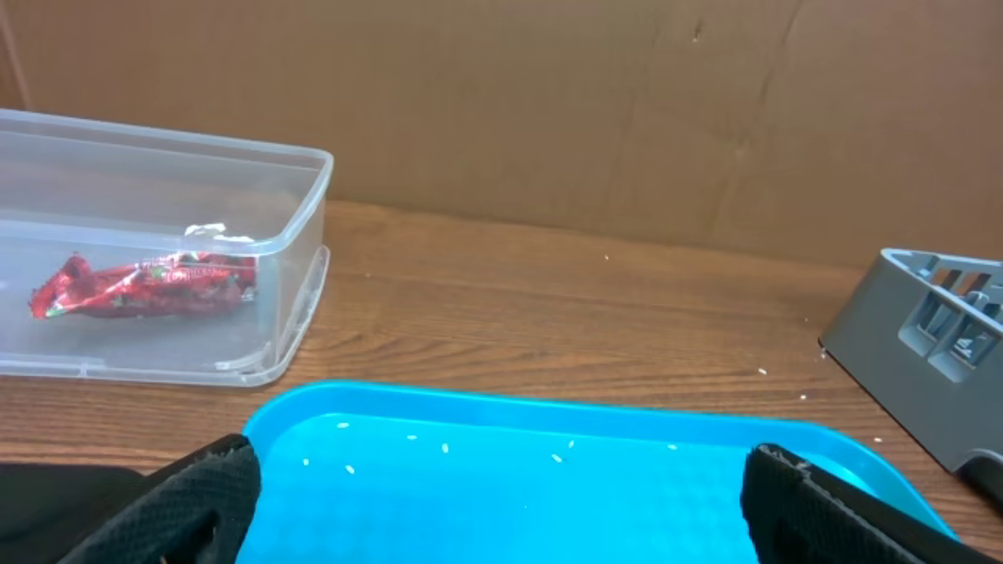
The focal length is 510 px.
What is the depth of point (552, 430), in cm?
33.3
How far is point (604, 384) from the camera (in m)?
0.389
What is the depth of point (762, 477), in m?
0.090
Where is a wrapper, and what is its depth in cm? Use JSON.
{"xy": [141, 282], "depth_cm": 29.7}
